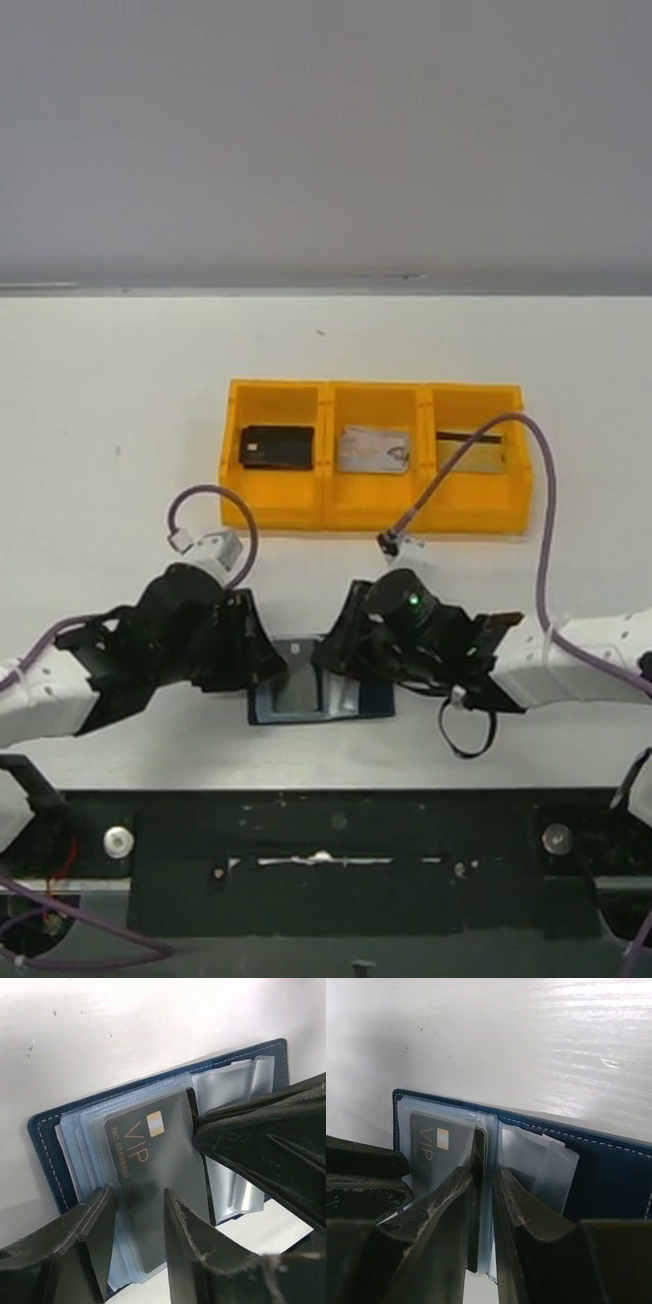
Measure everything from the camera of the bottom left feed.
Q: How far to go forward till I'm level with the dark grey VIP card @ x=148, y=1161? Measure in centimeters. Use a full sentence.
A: In the pointing direction, the distance still to close between the jaws and the dark grey VIP card @ x=148, y=1161 is 1.8 cm.
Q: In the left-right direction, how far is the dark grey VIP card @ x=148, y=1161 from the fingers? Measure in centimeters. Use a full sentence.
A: The sideways correction needed to align the end effector with the dark grey VIP card @ x=148, y=1161 is 0.5 cm right.
